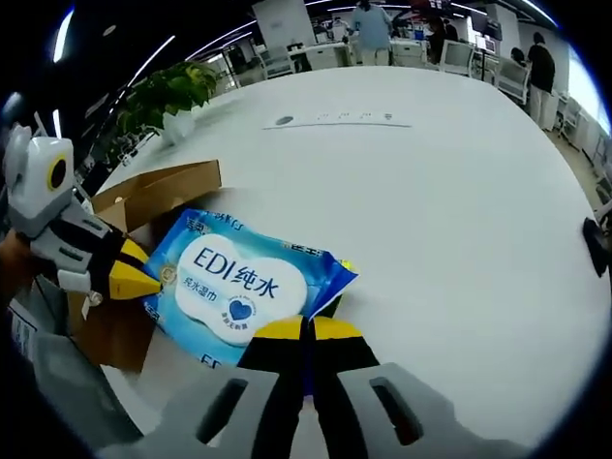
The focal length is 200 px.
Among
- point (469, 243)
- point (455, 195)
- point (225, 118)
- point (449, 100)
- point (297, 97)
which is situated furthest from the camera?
point (225, 118)

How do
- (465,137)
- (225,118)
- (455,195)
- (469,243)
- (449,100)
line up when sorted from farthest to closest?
(225,118) → (449,100) → (465,137) → (455,195) → (469,243)

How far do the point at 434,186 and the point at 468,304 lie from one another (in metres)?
0.14

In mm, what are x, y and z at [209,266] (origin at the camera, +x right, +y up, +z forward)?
(-74, -29, 142)

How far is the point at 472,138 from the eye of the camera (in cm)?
22.7

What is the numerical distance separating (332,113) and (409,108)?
15.6 centimetres

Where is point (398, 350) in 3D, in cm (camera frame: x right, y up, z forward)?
(6.7, -8.9, 12.0)

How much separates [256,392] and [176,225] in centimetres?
16.6

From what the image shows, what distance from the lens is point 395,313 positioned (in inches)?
5.38

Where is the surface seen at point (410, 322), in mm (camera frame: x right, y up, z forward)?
(79, -71, 129)

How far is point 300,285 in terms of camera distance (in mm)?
133

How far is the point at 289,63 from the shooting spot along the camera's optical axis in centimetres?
231.7

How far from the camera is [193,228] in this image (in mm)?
165

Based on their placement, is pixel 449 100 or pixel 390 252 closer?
pixel 390 252

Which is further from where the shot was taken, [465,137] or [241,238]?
[465,137]

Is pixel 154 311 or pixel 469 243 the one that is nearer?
pixel 154 311

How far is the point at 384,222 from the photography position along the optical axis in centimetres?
18.7

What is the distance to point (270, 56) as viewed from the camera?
2.29 metres

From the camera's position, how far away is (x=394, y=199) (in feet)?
0.65

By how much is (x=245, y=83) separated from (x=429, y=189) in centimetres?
572.7

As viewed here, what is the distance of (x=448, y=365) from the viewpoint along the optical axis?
98 millimetres

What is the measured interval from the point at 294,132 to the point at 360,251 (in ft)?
0.87

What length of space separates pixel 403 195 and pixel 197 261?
20.8 centimetres
